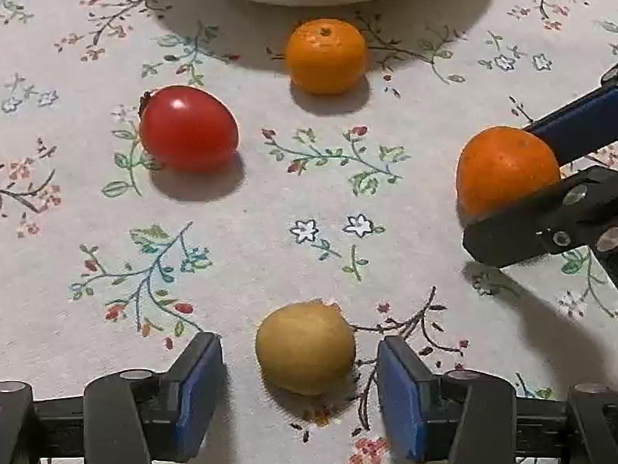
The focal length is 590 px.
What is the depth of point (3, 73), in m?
0.244
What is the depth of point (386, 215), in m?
0.201
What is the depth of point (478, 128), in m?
0.225
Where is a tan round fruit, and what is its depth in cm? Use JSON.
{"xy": [306, 347], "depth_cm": 15.0}
